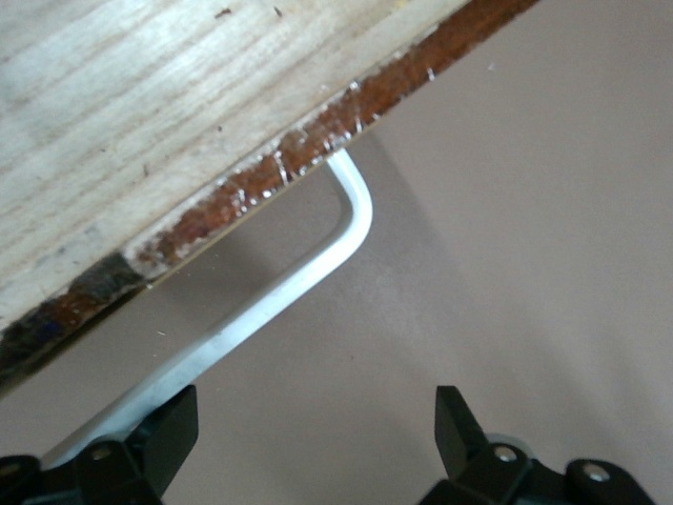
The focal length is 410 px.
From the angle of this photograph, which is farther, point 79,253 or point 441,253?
point 441,253

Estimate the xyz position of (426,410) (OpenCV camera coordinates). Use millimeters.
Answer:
(66, 116, 308)

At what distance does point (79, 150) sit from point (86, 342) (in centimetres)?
15.5

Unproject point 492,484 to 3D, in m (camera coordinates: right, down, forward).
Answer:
(0.037, 0.054, 0.097)

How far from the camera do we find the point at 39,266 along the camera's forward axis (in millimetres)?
121

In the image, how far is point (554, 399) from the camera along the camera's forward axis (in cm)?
33.8

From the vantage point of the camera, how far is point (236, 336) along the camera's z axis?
5.20 inches

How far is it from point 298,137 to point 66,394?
0.246m

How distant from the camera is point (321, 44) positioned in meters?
0.147

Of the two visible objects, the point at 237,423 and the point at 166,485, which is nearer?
the point at 166,485

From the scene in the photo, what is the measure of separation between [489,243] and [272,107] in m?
0.220

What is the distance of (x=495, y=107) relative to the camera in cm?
30.0

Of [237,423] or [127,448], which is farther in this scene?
[237,423]

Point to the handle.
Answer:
[315, 262]

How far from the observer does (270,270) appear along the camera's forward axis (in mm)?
268

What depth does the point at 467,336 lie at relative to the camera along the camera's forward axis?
1.020ft

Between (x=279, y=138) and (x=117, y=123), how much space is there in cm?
8.1

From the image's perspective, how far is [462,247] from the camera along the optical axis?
0.994 feet
